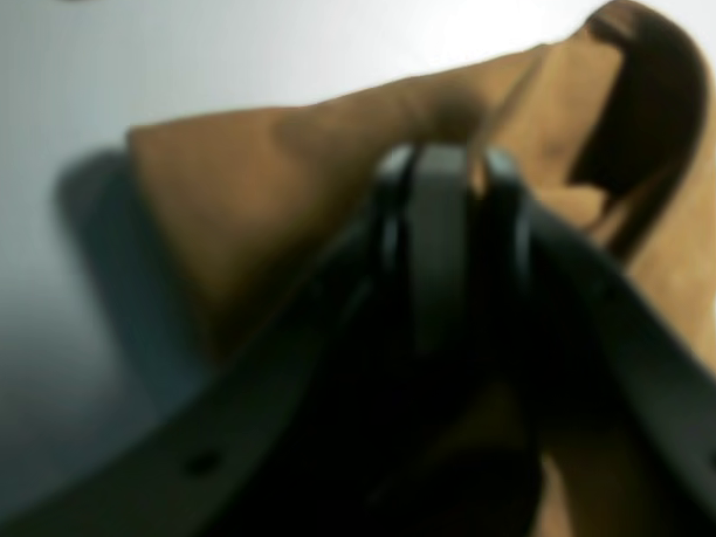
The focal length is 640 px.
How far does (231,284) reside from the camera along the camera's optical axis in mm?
179

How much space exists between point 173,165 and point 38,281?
0.049 m

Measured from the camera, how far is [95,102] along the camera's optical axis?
0.621ft

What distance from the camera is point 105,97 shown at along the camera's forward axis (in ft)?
0.623

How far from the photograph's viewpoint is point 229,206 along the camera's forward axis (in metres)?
0.181

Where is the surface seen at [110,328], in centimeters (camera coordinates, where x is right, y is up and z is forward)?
(-6.8, -1.7, 19.6)

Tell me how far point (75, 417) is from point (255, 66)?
11.2 centimetres

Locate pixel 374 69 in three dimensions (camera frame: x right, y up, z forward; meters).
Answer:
(0.006, 0.064, 0.208)

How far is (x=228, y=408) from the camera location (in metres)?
0.071

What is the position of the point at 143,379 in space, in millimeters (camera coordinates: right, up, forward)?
(-60, -32, 199)

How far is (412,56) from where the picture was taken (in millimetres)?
211

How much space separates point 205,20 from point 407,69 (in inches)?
2.46

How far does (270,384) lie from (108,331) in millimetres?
136

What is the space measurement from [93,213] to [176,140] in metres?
0.032

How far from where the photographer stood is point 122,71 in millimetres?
190

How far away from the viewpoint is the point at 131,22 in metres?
0.190

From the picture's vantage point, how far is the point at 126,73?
190 mm
